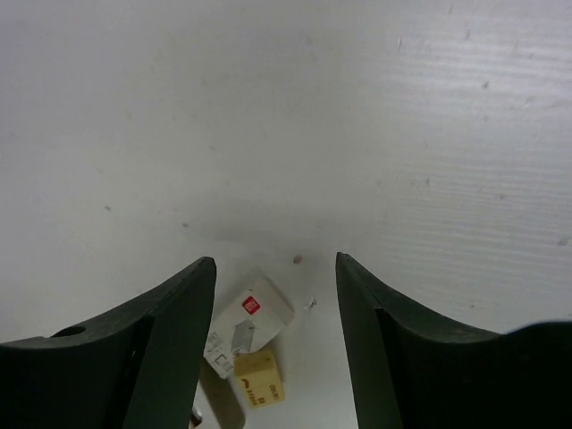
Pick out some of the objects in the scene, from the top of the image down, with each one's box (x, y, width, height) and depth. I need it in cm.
1. white box: [204, 277, 90, 101], 19.2 cm
2. small yellow box: [234, 349, 50, 59], 18.8 cm

